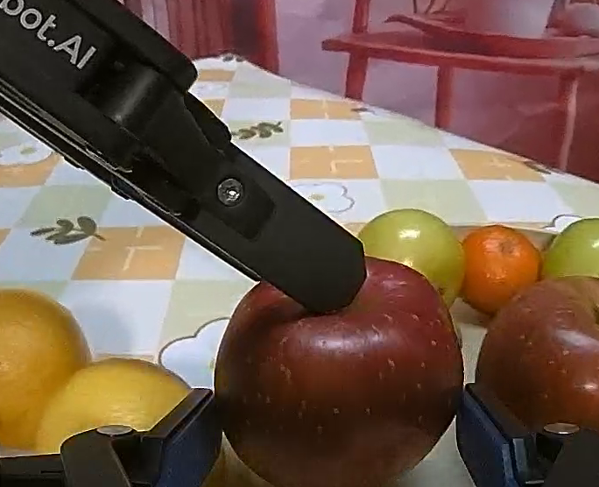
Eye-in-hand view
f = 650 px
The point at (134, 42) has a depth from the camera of 8.5 cm.
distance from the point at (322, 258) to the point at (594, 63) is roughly 86.8 cm
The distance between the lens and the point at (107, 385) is 17.7 cm.
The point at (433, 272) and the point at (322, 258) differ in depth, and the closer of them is the point at (322, 258).
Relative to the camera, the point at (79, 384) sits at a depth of 18.2 cm.
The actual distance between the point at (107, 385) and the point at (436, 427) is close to 9.5 cm.
